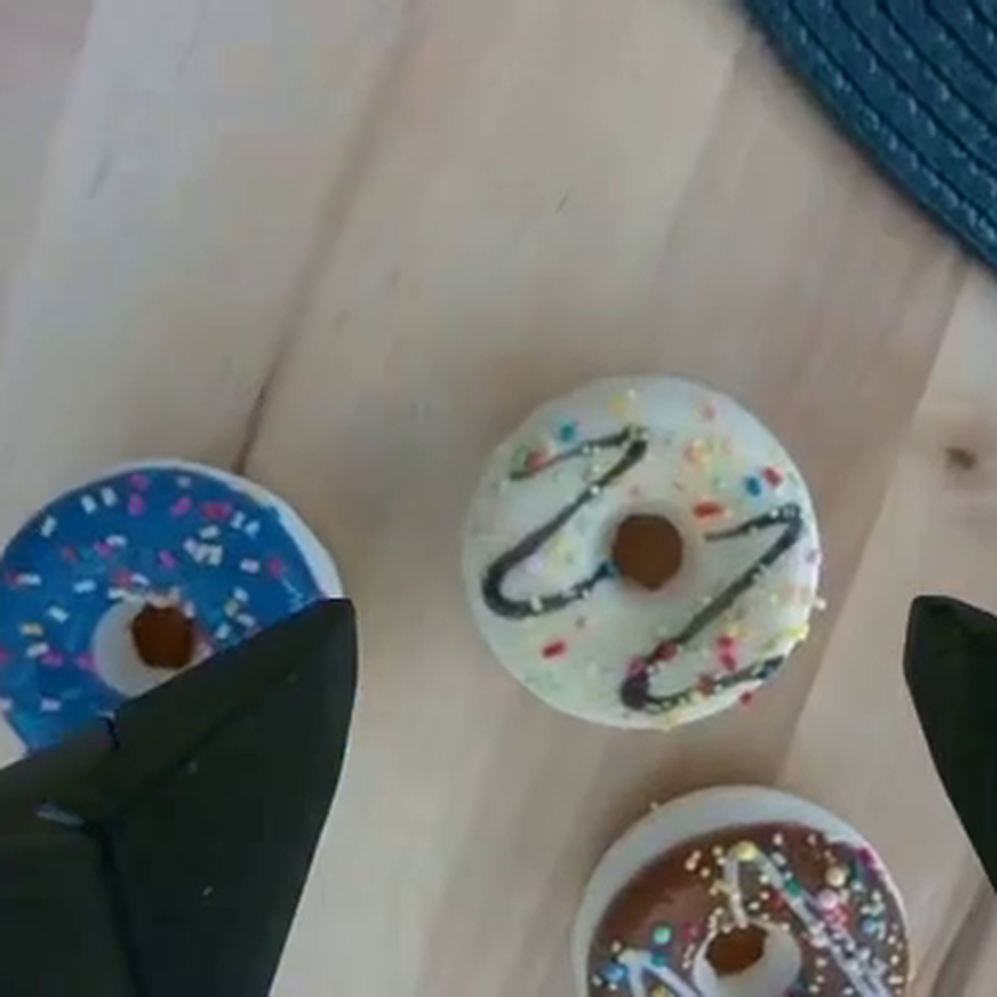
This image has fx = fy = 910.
Prompt: How far away from the viewer does the white sprinkled donut near [643, 535] sit in centimetres? A rough figure will do. Format: JSON
Response: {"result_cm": 13}

Prompt: Quick check: width of the white sprinkled donut near [643, 535] in centimetres? A rough figure will do. Format: JSON
Response: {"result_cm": 5}

